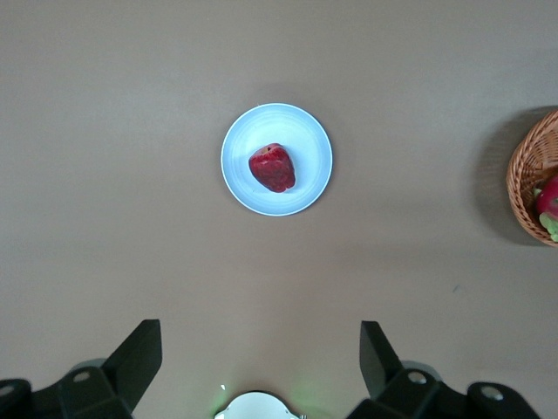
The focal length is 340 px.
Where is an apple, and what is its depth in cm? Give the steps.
Pixel: (270, 163)
Edge pixels: (261, 147), (283, 191)
Apparent size = √((283 - 261)² + (191 - 147)²) = 49 px
Real size ≈ 8.4 cm
Distance = focal length × real size / apparent size = 340 × 8.4 / 49 = 58.3 cm
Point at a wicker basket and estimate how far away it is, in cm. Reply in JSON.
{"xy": [534, 163], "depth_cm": 56.7}
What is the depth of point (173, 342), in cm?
70.6
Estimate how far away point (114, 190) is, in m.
0.65
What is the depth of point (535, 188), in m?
0.58
